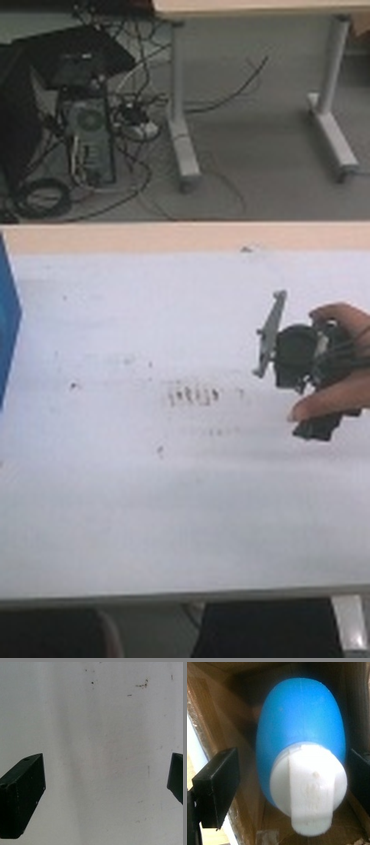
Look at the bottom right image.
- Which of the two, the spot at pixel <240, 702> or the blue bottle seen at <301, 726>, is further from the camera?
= spot at pixel <240, 702>
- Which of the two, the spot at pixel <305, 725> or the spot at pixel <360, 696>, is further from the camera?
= spot at pixel <360, 696>
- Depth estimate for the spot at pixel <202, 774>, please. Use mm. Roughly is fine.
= 68
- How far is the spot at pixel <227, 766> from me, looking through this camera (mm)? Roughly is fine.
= 80
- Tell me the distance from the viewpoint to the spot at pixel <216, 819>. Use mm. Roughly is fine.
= 70
